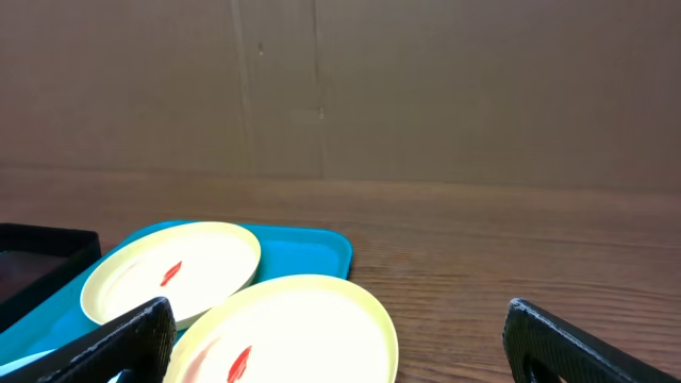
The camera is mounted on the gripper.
The camera sees the cardboard wall at [341, 86] at a depth of 0.583 metres.
From the viewpoint of this photo, the spot at [89, 297] is 0.353 metres away.
As the crow flies, the spot at [89, 297] to the cardboard wall at [341, 86] is 0.451 metres.
In camera coordinates, the spot at [491, 137] has a depth of 0.561 metres.
The real-world distance between the spot at [17, 186] and the spot at [52, 220] is approximately 0.244 metres.
The picture puts the spot at [557, 361] at a depth of 0.072 metres.
From the lens, the spot at [230, 77] is about 0.619 metres away.
When the spot at [52, 220] and the spot at [17, 186] are compared by distance to the camera, the closer is the spot at [52, 220].
